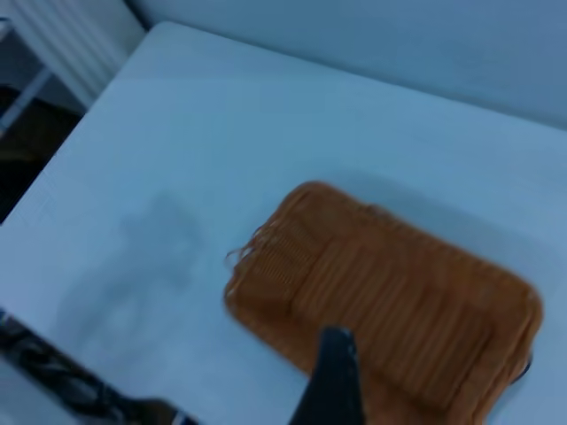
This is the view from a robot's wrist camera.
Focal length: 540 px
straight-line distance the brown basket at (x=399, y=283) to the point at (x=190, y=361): 29.9 cm
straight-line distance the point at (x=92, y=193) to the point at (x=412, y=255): 56.0 cm
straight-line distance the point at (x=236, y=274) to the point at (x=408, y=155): 31.1 cm
